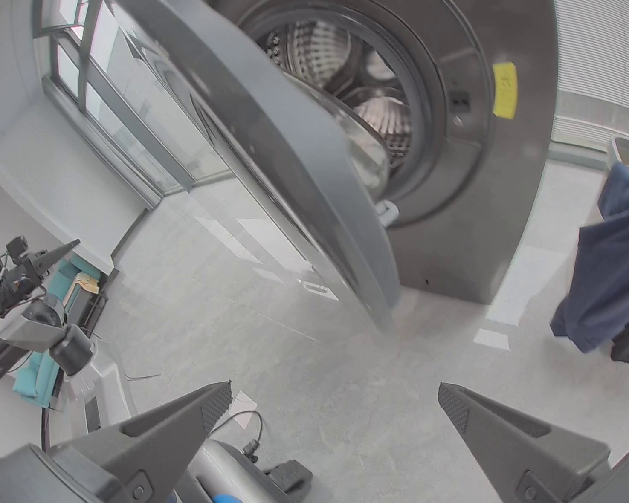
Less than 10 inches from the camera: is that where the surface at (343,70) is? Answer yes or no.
no
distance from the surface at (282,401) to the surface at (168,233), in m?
1.978 metres
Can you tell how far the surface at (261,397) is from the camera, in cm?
56.5 centimetres
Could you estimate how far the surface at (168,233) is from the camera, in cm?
190.7 centimetres
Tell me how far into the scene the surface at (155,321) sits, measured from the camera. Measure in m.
1.091 metres
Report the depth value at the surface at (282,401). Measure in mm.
531 millimetres
